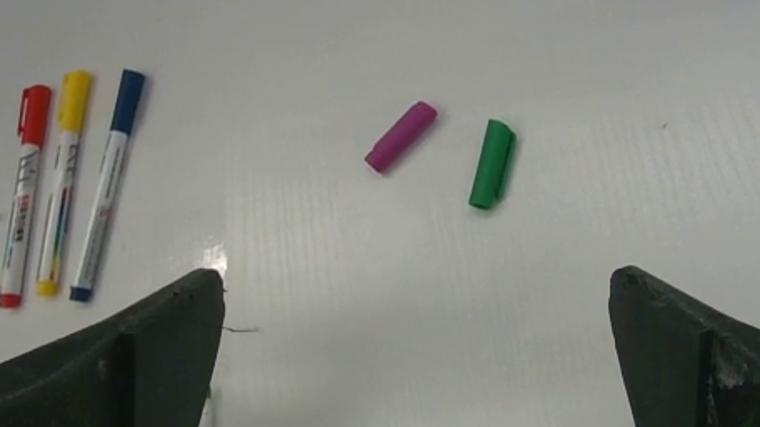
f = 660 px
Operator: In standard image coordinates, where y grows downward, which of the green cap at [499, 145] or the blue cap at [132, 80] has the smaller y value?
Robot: the blue cap
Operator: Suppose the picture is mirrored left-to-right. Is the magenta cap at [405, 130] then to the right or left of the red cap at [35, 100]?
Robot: left
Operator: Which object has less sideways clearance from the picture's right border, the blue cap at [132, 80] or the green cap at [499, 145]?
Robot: the green cap
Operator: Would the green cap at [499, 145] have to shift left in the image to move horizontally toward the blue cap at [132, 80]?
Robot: yes
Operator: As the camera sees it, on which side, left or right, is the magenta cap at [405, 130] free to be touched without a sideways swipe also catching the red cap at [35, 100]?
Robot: right
